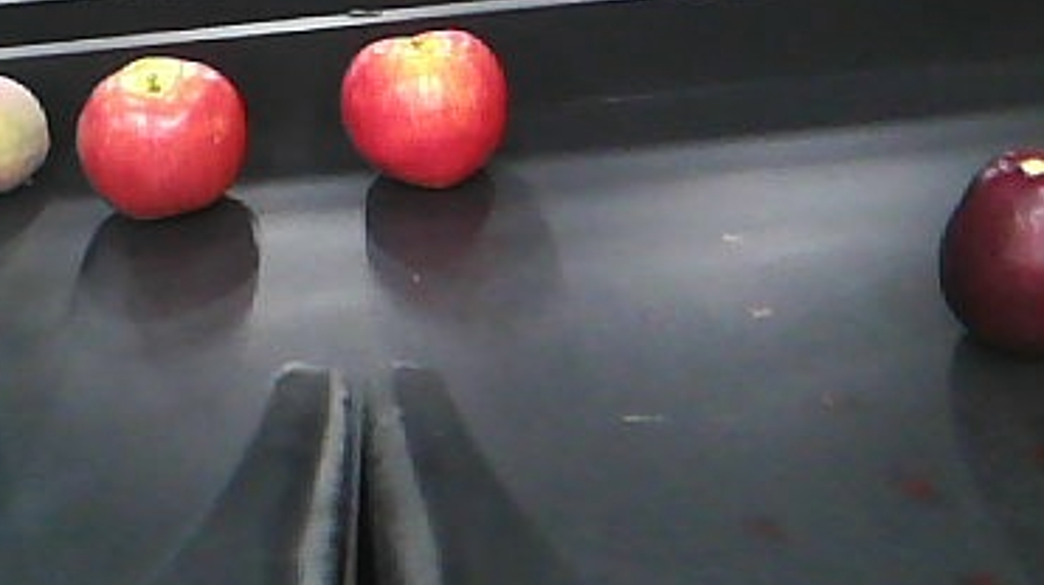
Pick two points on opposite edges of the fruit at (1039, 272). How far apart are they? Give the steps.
Real span ≈ 8.3 cm
Opposite edges: (1039, 153), (1039, 352)
Span in the image = 352 - 153 = 199 px
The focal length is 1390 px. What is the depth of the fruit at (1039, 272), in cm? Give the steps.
Distance from the camera = focal length * real span / span in the image = 1390 * 8.3 / 199 = 58.0 cm
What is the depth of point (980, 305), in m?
0.588
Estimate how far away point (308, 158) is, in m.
0.881
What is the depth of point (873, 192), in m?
0.758
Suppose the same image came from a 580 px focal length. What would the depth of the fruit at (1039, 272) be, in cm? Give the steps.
Distance from the camera = focal length * real span / span in the image = 580 * 8.3 / 199 = 24.2 cm
